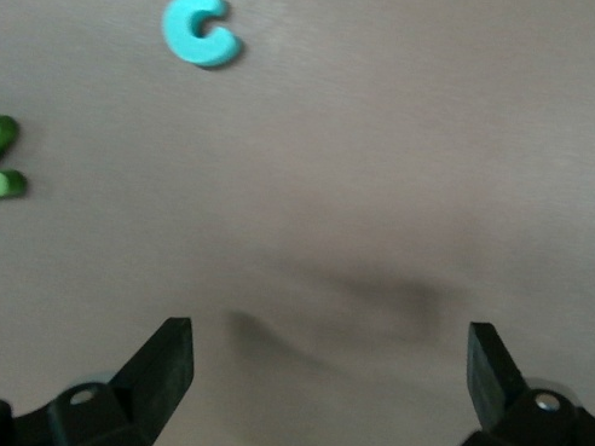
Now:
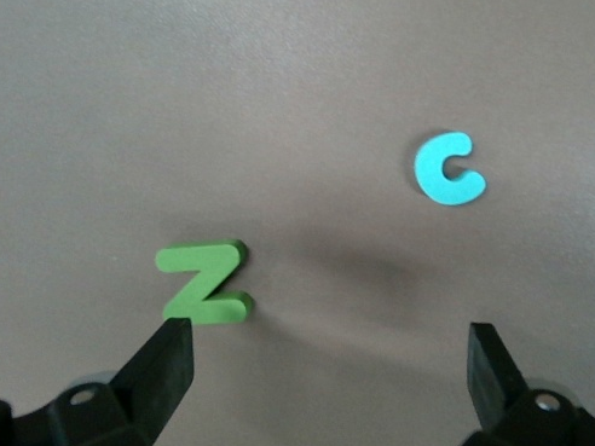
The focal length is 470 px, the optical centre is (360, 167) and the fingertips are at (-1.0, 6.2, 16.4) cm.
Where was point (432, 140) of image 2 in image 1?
out of view
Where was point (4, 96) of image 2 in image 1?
out of view
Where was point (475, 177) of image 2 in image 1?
[224, 32]
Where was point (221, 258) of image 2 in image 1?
out of view
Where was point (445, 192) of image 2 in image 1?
[193, 50]
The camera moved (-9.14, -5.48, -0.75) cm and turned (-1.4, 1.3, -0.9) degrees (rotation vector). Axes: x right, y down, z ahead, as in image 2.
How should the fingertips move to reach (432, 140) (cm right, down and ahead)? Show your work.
Same point in image 1: out of view, so can't triangulate
Depth ≈ 16.2 cm
Right of the camera = (x - centre x) × depth / focal length = (432 - 360) × 16.2 / 470 = 2.5 cm
Down from the camera = (y - centre y) × depth / focal length = (140 - 167) × 16.2 / 470 = -0.9 cm
Offset = (right, down, depth) - fingertips = (2.5, -0.9, 16.2) - (-1.0, 6.2, 16.4) = (3.5, -7.1, -0.2) cm
Between the fingers? no
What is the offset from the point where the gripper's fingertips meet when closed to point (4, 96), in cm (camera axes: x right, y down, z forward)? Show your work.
Same point in image 1: out of view, so can't triangulate
Depth ≈ 17.5 cm
Right of the camera ≈ -13.4 cm
Down from the camera ≈ -2.7 cm
Offset = (right, down, depth) - fingertips = (-13.4, -2.7, 17.5) - (-1.0, 6.2, 16.4) = (-12.4, -8.9, 1.1) cm
Between the fingers? no
